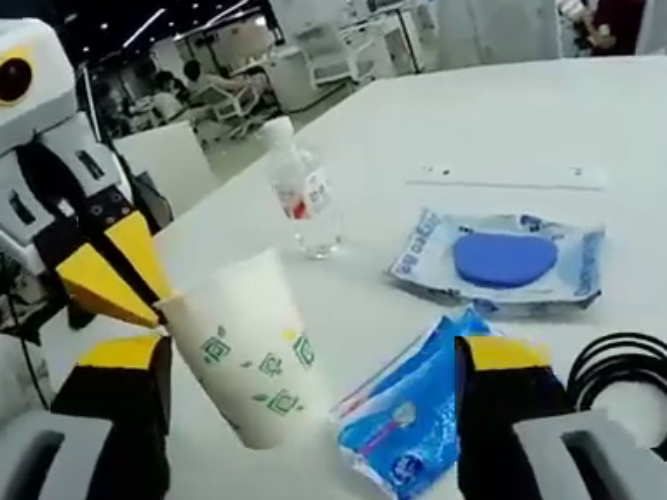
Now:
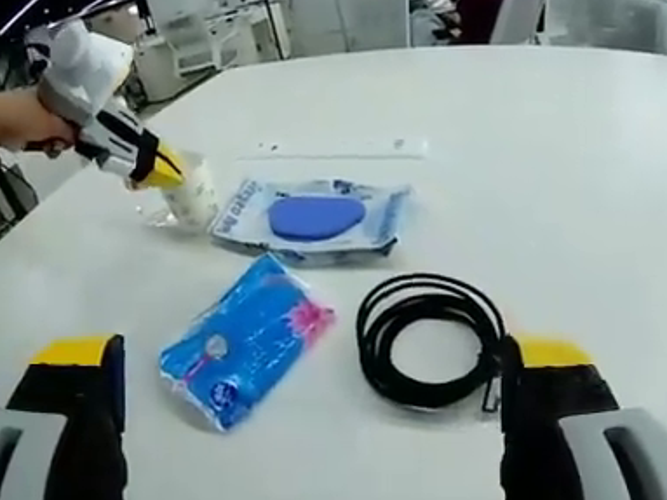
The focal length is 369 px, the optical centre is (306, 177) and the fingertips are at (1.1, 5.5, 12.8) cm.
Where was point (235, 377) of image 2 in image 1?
[422, 449]
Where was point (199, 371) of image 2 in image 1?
[381, 442]
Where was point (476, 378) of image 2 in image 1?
[666, 451]
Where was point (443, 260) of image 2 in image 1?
[639, 313]
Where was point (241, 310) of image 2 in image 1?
[436, 374]
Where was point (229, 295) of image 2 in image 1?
[418, 352]
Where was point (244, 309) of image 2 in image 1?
[440, 372]
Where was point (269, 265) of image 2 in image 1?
[474, 322]
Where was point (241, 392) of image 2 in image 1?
[426, 466]
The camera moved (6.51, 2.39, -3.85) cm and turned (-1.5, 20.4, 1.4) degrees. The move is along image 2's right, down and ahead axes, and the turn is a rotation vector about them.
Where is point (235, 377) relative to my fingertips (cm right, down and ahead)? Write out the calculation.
Match in image 1: (422, 449)
Lens distortion: too large to triangulate
Depth by eye ≈ 24.6 cm
Right of the camera ≈ -5.3 cm
Down from the camera ≈ 15.1 cm
Offset = (right, down, depth) - fingertips = (-5.3, 15.1, 24.6) - (1.1, 5.5, 12.8) = (-6.4, 9.6, 11.8) cm
Between the fingers? no
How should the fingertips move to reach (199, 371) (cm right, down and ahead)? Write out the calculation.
Match in image 1: (381, 442)
Lens distortion: too large to triangulate
Depth by eye ≈ 24.0 cm
Right of the camera ≈ -8.0 cm
Down from the camera ≈ 14.5 cm
Offset = (right, down, depth) - fingertips = (-8.0, 14.5, 24.0) - (1.1, 5.5, 12.8) = (-9.1, 9.0, 11.2) cm
Between the fingers? no
